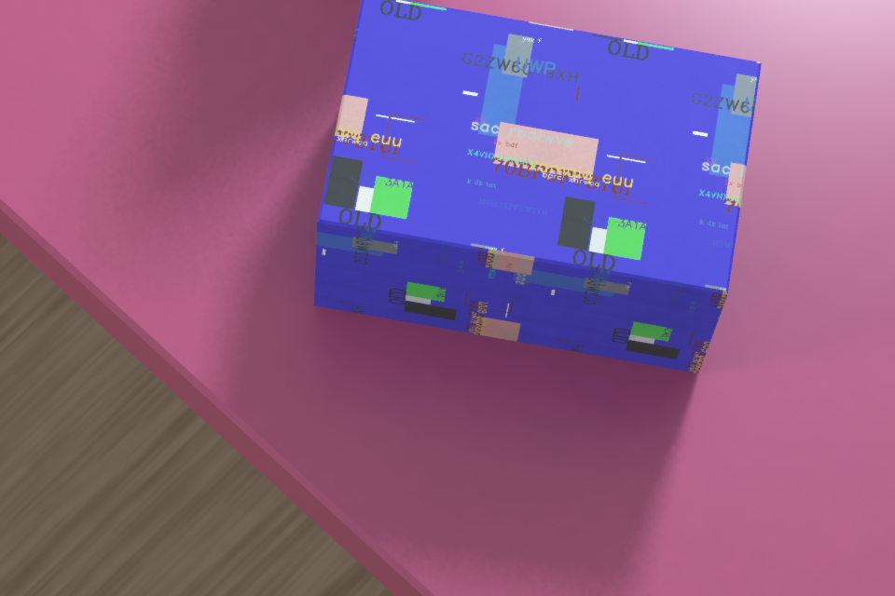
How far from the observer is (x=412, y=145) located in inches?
36.69

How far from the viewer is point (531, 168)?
931 millimetres

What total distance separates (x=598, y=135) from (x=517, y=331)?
74 mm

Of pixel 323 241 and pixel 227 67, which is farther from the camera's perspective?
pixel 227 67

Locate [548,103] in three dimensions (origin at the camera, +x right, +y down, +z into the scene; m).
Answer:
(0.030, -0.058, 0.939)

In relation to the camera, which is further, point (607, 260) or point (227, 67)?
point (227, 67)

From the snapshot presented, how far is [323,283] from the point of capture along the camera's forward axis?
3.167 feet

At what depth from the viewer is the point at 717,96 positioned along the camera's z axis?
94.3 centimetres

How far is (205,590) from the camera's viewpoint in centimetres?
185.9

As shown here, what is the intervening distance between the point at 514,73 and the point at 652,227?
6.3 centimetres

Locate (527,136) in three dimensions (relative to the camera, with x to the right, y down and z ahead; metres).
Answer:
(0.024, -0.048, 0.935)

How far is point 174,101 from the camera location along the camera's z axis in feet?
3.307

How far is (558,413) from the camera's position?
3.202 feet

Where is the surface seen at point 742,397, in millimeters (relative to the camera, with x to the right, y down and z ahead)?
(92, 31, 981)

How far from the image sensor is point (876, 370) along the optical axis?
0.987 meters

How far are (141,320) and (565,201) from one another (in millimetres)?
144

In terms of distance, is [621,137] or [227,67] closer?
[621,137]

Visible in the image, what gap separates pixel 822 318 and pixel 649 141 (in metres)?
0.096

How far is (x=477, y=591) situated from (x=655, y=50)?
0.171 meters

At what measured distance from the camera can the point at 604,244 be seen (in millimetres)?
924

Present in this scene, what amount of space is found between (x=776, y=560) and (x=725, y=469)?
0.105 ft
